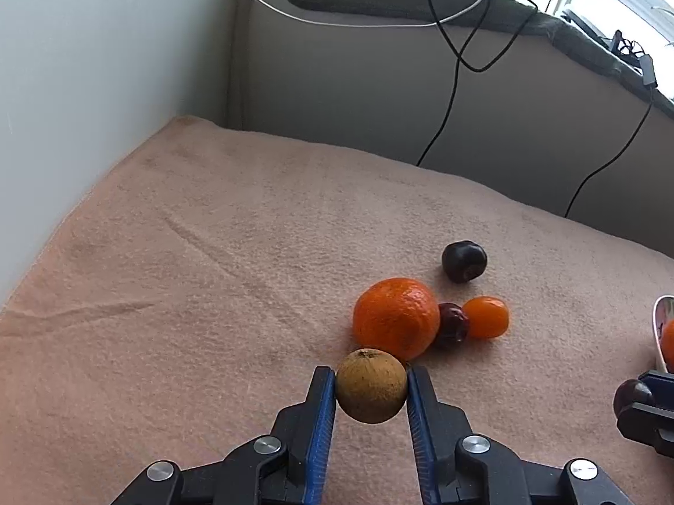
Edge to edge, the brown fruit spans 0.023 meters.
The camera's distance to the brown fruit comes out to 0.109 meters.
